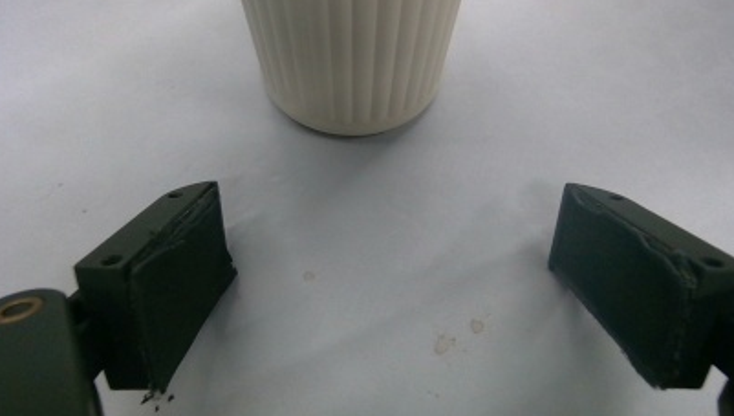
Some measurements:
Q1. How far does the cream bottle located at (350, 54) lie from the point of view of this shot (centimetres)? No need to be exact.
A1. 9 cm

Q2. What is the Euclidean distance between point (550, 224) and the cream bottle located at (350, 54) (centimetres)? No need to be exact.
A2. 7 cm

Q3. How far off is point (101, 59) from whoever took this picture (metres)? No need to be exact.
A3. 0.13 m

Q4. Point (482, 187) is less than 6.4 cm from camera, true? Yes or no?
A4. no

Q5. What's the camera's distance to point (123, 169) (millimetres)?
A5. 112 mm

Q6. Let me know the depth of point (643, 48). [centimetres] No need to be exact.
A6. 14 cm

